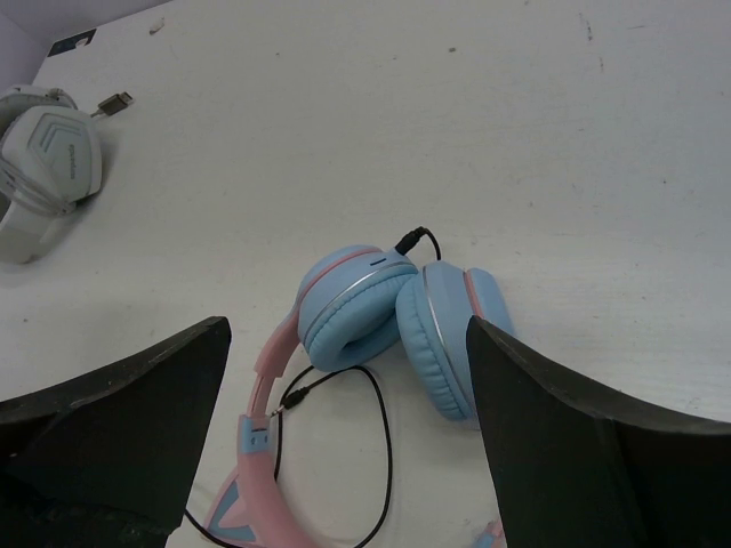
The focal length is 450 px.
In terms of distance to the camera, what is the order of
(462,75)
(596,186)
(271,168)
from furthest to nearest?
(271,168) > (462,75) > (596,186)

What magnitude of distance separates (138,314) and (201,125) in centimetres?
22.5

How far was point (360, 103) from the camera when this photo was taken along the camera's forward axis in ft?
1.377

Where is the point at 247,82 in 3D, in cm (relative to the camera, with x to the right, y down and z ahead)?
(-13.4, -22.3, 50.0)

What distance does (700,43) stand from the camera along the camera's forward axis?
31.2 cm

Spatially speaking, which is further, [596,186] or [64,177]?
[64,177]

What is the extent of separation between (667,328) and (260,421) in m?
0.258

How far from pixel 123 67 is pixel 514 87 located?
0.556m

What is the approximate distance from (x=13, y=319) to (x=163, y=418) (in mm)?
536

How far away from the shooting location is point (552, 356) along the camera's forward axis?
0.273 metres

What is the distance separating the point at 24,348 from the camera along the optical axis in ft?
1.555

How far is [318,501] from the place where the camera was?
0.294m

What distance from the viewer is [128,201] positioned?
1.649 ft

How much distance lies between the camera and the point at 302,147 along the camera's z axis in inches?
16.80

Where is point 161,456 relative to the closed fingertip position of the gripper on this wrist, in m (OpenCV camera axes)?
(-0.040, 0.023, -0.049)

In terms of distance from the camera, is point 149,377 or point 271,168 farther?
point 271,168

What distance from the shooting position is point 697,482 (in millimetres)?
50

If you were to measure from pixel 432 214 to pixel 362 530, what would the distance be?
0.734 feet

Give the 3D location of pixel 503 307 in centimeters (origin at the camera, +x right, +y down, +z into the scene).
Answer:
(7.3, 1.4, 23.9)

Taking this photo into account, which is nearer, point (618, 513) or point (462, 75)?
point (618, 513)

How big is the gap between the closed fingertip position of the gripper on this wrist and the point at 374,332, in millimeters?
139

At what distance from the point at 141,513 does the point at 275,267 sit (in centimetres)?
29.9

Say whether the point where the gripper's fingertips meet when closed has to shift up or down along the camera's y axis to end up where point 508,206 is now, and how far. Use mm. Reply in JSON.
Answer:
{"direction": "up", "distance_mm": 70}

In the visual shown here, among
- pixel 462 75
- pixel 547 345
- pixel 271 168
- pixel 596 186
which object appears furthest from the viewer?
pixel 271 168

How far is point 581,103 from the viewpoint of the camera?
330 millimetres

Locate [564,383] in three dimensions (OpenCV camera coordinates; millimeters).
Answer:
(40, 21, 90)

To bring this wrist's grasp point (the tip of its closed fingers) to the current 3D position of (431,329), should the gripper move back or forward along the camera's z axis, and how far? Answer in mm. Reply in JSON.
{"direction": "forward", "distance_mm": 75}
